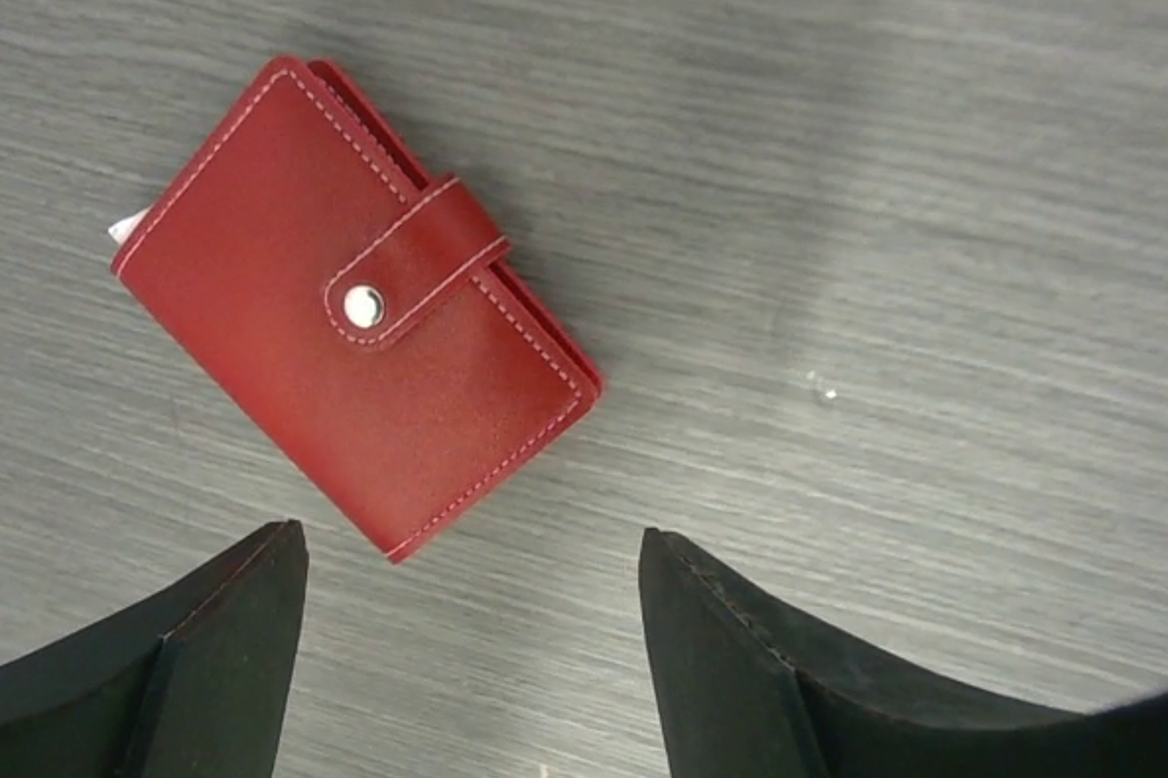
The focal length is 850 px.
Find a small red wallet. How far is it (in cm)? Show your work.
Location: (314, 257)
Edge pixels: (205, 143), (516, 467)
Apparent span = √((516 - 205)² + (467 - 143)²) = 449 px
True span ≈ 10.4 cm
Depth = focal length × true span / apparent span = 850 × 10.4 / 449 = 19.7 cm
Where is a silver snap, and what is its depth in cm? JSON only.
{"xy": [365, 306], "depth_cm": 19.4}
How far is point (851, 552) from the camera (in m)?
0.214
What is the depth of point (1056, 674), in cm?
21.4
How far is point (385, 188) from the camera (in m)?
0.187
